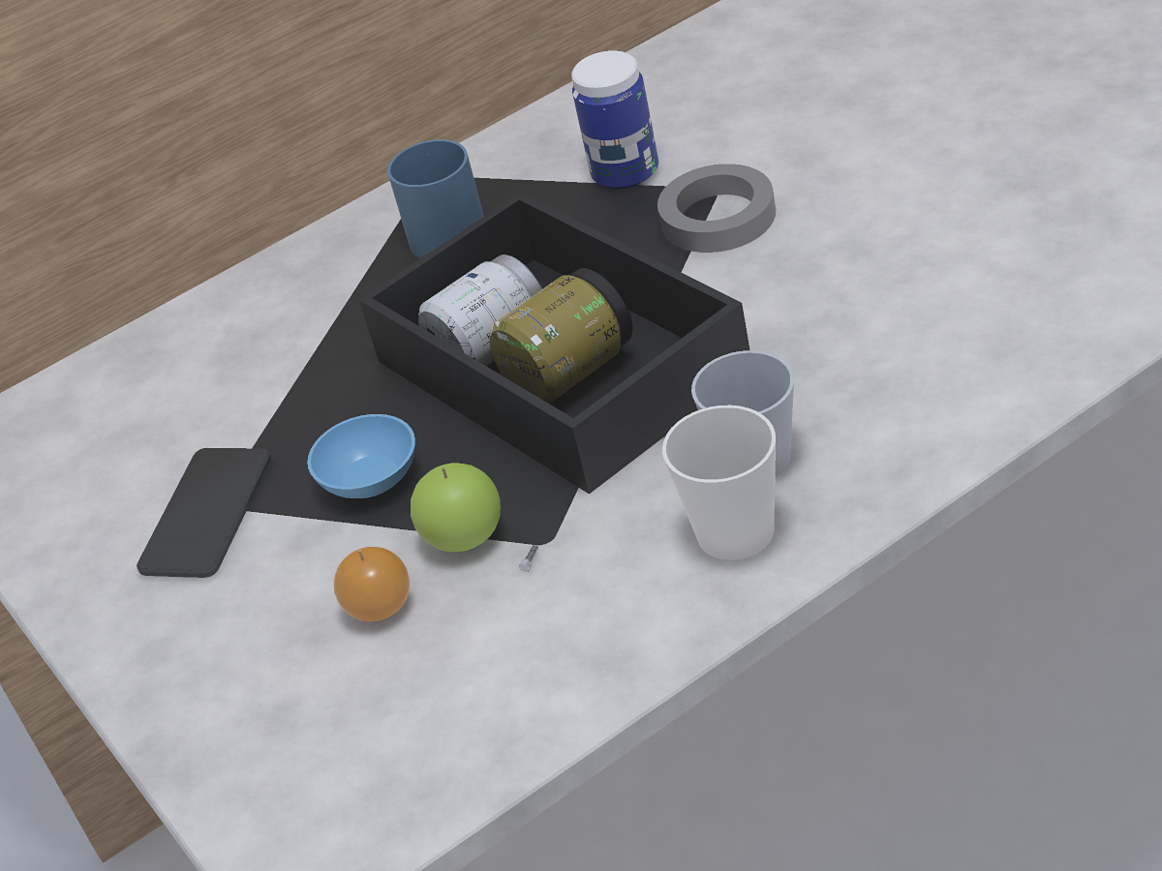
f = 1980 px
Check whether the distance from the camera to the bolt @ (527, 561) is below 0.7 meters. True or false?
False

Work out how far the phone @ (204, 513) is from the jar @ (614, 119).
It's about 0.57 meters.

What's the camera's distance to the mug @ (434, 193)?
1.92 meters, roughly.

How far into the scene is the jar @ (614, 119), counting from the camera?
It's roughly 1.95 meters from the lens.

Less than 1 meter between the lens and the phone @ (204, 513)? True or false?
False

How big is the depth gap between pixel (1128, 792) and pixel (248, 692)?
It's 0.79 meters farther away.

What's the 3D distance the mug @ (434, 193) to the bolt @ (527, 561)?
Estimated: 0.46 meters.

Which one is closer to the lens, pixel (366, 456) or pixel (72, 58), in this image?
It's pixel (366, 456).

